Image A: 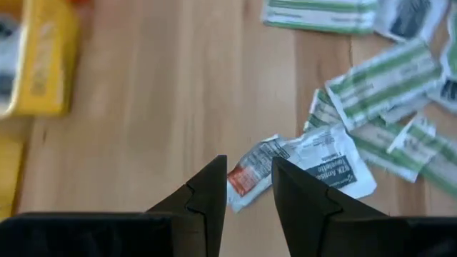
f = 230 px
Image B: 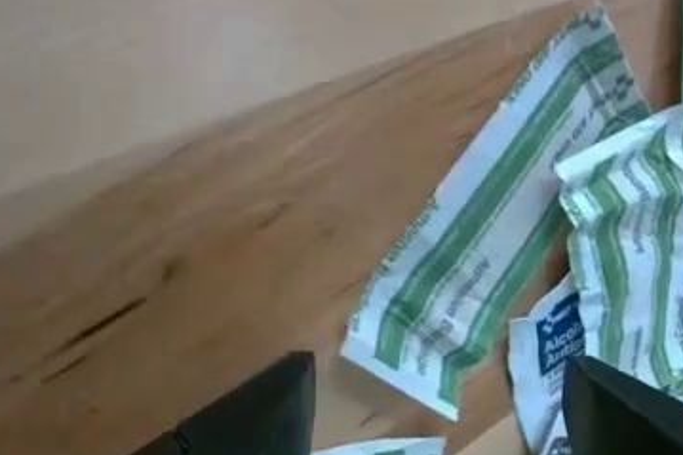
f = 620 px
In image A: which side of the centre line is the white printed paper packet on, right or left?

right

